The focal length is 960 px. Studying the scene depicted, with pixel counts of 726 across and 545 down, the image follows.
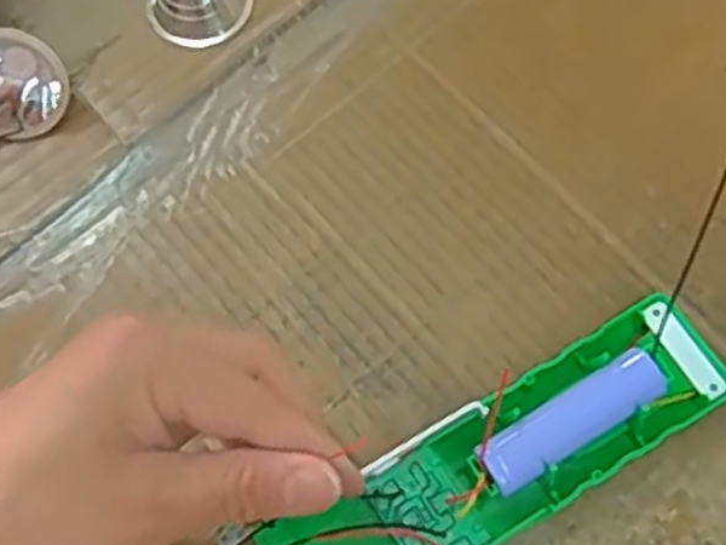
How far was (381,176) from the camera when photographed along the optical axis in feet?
1.204

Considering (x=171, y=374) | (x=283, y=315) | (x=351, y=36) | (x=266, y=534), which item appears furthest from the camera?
(x=351, y=36)

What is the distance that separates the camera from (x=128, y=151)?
1.211ft

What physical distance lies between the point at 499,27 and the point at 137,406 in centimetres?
21.9

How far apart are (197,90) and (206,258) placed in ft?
0.228

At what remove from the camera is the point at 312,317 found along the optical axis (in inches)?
13.77

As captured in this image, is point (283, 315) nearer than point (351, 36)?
Yes

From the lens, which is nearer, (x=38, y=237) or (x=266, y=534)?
(x=266, y=534)

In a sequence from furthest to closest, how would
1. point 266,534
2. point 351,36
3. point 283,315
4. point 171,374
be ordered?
point 351,36 → point 283,315 → point 266,534 → point 171,374

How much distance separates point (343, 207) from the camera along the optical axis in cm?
36.4

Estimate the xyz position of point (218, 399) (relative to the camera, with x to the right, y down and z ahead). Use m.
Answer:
(-0.040, 0.034, 0.264)

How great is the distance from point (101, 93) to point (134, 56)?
2.1 cm

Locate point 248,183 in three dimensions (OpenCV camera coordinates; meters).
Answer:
(-0.044, -0.035, 0.370)

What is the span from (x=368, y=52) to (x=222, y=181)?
0.078 meters

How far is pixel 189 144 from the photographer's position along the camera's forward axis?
1.221ft

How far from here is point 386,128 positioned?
0.374m

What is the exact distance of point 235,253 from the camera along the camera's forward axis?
0.361 metres

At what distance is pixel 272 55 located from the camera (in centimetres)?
38.3

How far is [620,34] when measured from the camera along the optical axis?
1.240ft

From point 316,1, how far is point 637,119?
0.135 metres

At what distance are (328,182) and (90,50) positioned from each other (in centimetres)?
11.2

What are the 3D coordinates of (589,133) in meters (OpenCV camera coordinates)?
(0.085, -0.053, 0.366)

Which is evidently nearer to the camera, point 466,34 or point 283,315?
point 283,315
